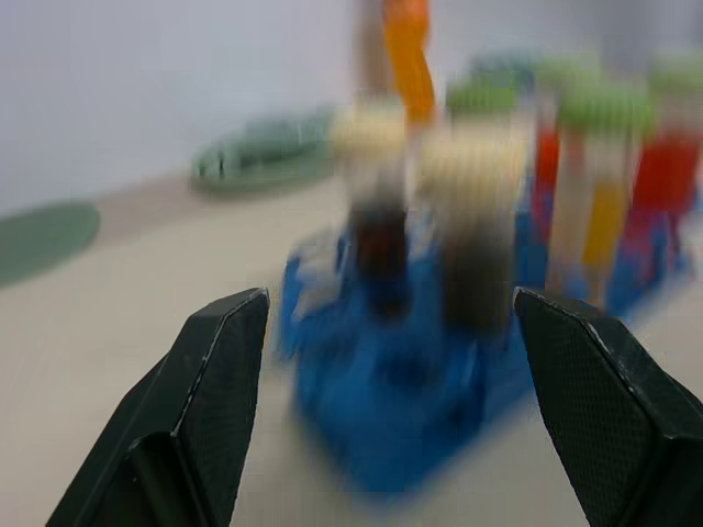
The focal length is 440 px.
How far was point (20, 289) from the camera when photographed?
0.35 meters

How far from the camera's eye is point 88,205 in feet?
1.67

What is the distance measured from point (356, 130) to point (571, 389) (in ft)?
0.45

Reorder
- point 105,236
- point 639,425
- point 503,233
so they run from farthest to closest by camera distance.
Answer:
1. point 105,236
2. point 503,233
3. point 639,425

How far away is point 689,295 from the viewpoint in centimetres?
23.7

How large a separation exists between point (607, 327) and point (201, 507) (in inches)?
2.82

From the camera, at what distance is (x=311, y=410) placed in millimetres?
181

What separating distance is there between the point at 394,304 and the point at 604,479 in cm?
14.0

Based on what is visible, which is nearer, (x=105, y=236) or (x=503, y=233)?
(x=503, y=233)

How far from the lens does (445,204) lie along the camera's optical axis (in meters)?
0.15

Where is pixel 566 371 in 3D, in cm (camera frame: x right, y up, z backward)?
(3.9, -2.0, -7.8)

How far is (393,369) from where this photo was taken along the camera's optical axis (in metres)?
0.17

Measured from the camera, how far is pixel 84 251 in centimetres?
40.5

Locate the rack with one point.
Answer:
(385, 429)

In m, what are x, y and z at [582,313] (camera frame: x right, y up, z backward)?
(0.042, -0.009, -0.078)

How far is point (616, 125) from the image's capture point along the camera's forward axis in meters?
0.16

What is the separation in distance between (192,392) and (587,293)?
0.626 feet

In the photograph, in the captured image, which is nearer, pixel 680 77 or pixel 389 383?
pixel 389 383
